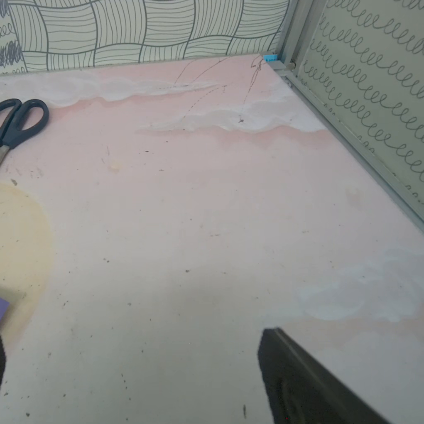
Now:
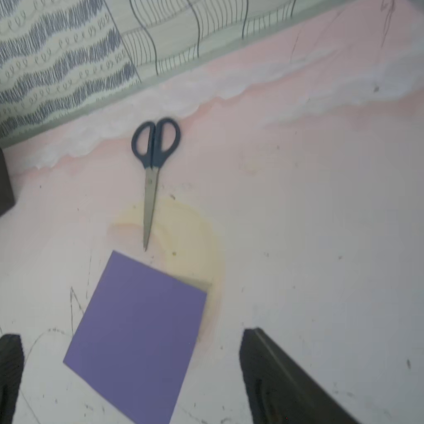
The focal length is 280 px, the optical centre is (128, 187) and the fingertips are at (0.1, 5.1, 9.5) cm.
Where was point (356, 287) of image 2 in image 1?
[197, 305]
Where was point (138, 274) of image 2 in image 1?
out of view
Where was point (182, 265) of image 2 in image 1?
out of view
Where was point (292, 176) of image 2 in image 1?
[154, 180]
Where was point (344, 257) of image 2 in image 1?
[189, 270]
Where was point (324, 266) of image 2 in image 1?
[168, 279]
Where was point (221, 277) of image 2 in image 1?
[42, 286]
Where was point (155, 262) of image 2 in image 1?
out of view
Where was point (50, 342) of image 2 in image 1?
out of view
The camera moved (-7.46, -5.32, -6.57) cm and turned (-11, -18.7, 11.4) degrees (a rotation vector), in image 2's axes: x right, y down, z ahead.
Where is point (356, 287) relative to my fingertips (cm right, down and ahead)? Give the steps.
Match in image 1: (197, 305)
Lens distortion: small
Without the rotation = (197, 305) rotated by (11, 18.7, -11.4) degrees = (319, 232)
Shift in y = 232 - 287 = -55 px
Pixels from centre = 232 - 187 = 45 px
Depth = (focal length * move down - pixels from centre * move ahead) / shift = (280 * (-5.32) - 45 * (-6.57)) / (-55) = (-1489.6 - (-295.65)) / (-55) = -1193.95 / (-55) = 21.7 cm
Right of the camera: about 17.8 cm
Down from the camera: about 7.3 cm
From the fingertips = (right, down, depth) - fingertips = (17.8, 7.3, 21.7) - (0.1, 5.1, 9.5) = (17.7, 2.2, 12.2) cm
Between the fingers? no
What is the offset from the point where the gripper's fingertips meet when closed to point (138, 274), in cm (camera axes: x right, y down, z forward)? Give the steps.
Match in image 1: out of view, so can't triangulate
Depth: about 30.5 cm
Right of the camera: about 1.0 cm
Down from the camera: about 8.9 cm
From the fingertips = (right, down, depth) - fingertips = (1.0, 8.9, 30.5) - (0.1, 5.1, 9.5) = (0.9, 3.8, 21.0) cm
Between the fingers? no
